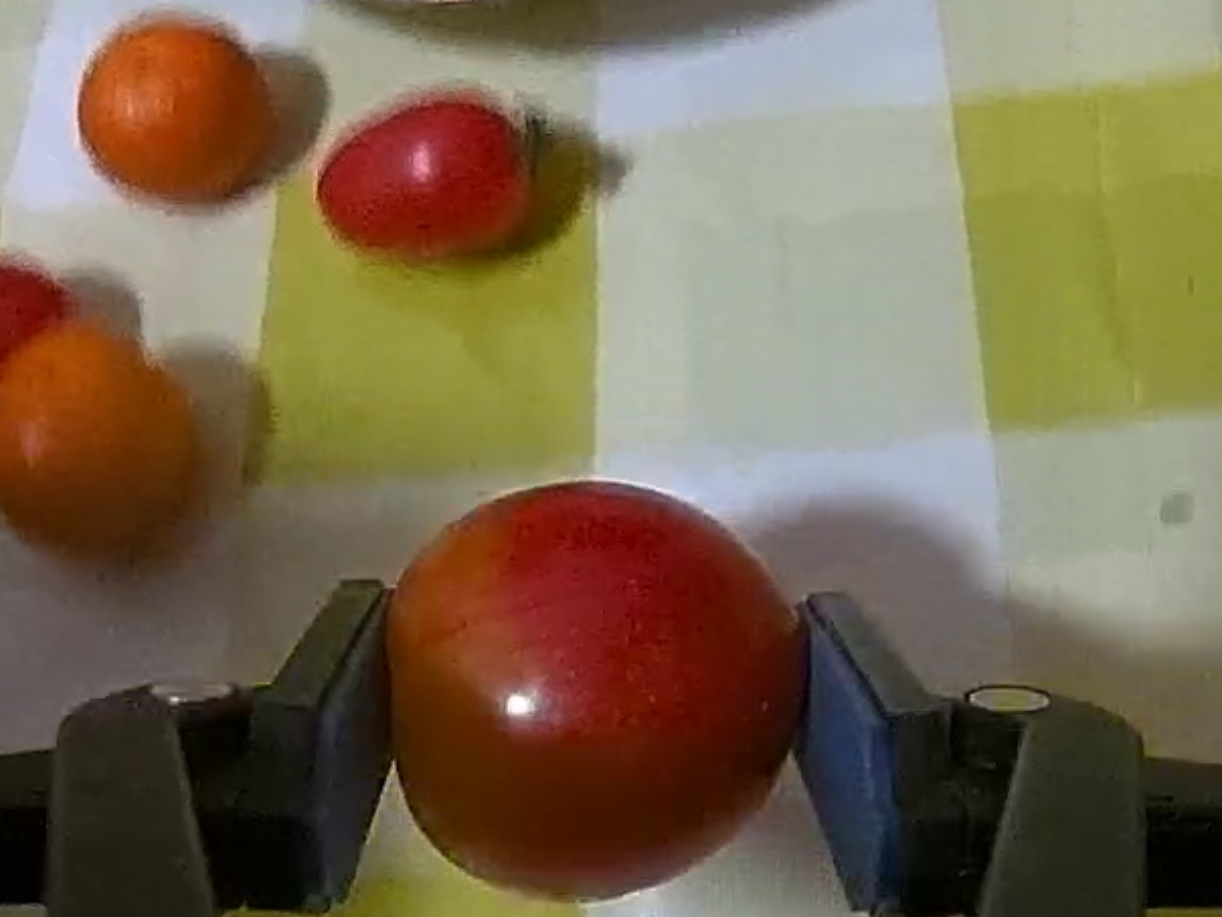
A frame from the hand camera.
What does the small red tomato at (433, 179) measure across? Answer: 2.4 cm
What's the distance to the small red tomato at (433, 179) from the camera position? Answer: 22.3 cm
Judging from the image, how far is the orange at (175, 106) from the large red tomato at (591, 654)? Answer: 14.7 cm
